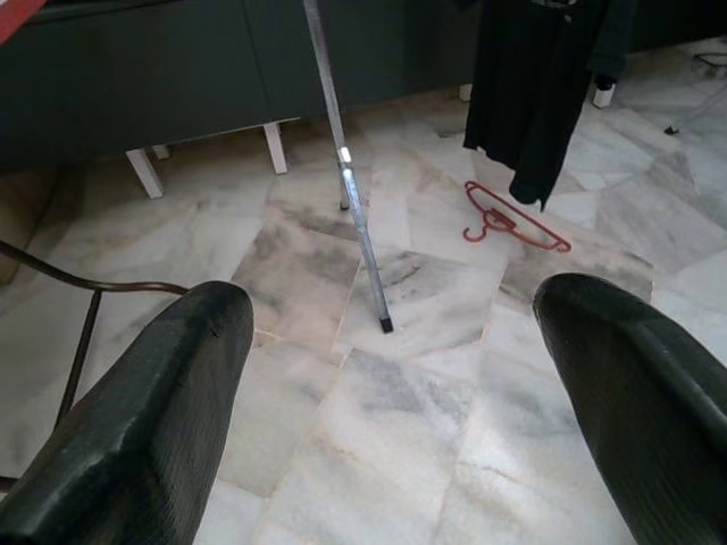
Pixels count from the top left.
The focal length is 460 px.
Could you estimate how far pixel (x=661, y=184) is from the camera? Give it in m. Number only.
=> 1.246
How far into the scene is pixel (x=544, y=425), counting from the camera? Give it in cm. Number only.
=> 80.7
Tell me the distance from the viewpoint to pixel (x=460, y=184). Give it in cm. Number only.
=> 130.9
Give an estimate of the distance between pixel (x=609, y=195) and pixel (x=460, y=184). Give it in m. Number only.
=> 0.393
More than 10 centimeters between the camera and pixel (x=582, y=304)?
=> No.
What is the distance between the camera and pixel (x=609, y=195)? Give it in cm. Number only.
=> 122.7
